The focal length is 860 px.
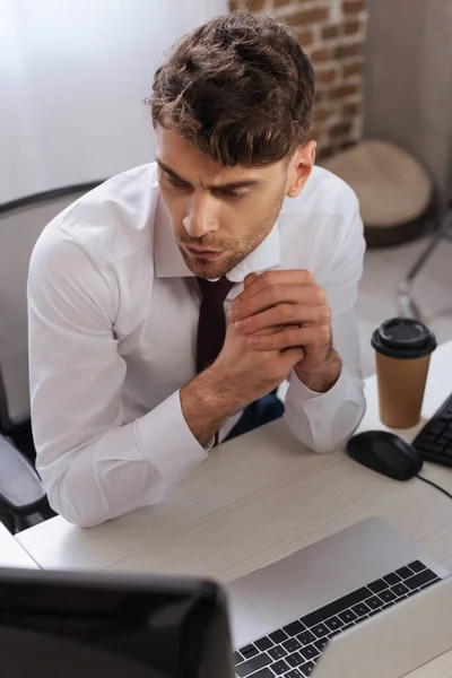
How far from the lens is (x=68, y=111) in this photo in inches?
104

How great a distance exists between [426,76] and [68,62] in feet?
4.70

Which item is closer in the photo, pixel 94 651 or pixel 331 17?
pixel 94 651

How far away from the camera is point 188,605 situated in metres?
0.51

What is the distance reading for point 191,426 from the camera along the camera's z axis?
1.17m

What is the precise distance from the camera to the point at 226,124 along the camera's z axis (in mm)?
1032

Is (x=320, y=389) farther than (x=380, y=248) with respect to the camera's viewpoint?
No

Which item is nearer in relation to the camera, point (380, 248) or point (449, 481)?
point (449, 481)

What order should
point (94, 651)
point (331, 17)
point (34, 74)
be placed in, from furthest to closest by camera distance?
1. point (331, 17)
2. point (34, 74)
3. point (94, 651)

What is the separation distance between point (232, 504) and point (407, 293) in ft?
6.05

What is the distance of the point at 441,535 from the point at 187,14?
2.10 m

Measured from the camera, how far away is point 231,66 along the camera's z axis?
1059 millimetres

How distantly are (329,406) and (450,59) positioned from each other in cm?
230

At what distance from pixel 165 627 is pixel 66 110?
2331 mm

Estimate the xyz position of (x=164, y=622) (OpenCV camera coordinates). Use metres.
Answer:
(-0.04, 0.17, 0.51)

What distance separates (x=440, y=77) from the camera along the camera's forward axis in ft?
10.6

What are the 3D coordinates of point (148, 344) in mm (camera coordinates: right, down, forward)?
(-116, 8, 1297)

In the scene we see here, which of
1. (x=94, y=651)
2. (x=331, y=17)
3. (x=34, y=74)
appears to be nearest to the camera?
(x=94, y=651)

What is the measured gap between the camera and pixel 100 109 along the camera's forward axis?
269 cm

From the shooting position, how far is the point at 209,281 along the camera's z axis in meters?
1.28

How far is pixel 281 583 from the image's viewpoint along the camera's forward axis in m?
1.04

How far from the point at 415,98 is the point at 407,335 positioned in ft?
7.61

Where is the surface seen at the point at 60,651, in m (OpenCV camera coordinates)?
(-0.10, 0.19, 0.52)
